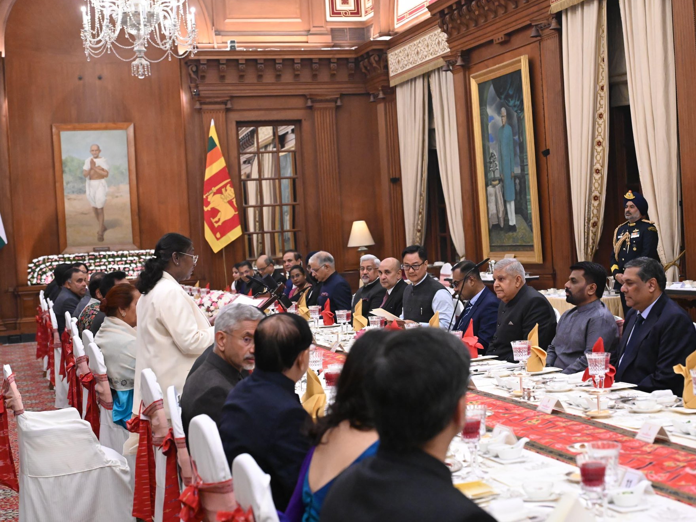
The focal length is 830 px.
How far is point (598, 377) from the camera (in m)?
3.311
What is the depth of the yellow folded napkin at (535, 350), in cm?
399.2
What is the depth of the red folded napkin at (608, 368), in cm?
353.9
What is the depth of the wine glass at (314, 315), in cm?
652.3
